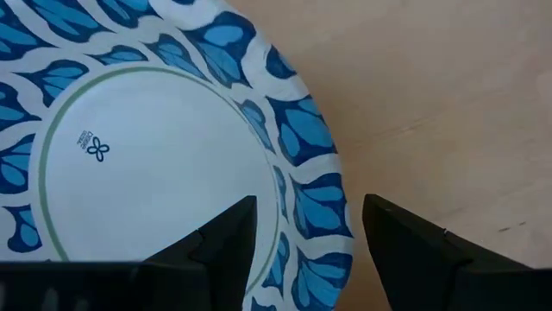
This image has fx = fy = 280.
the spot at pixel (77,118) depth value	11.9 centimetres
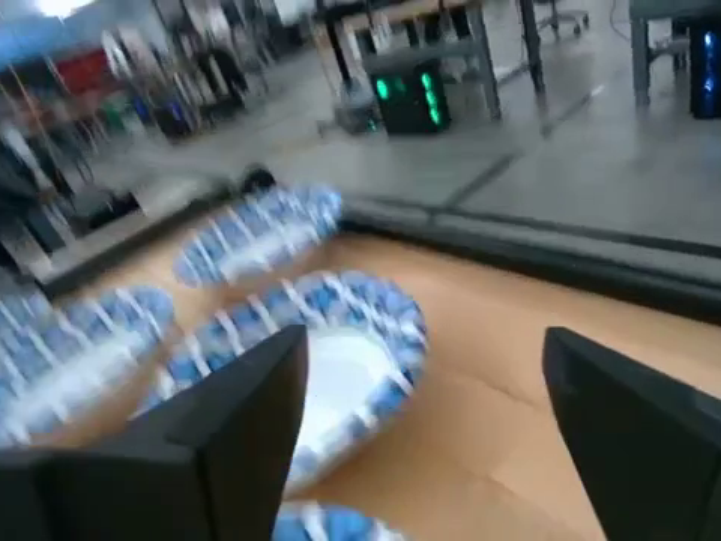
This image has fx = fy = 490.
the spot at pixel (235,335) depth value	37.7 centimetres
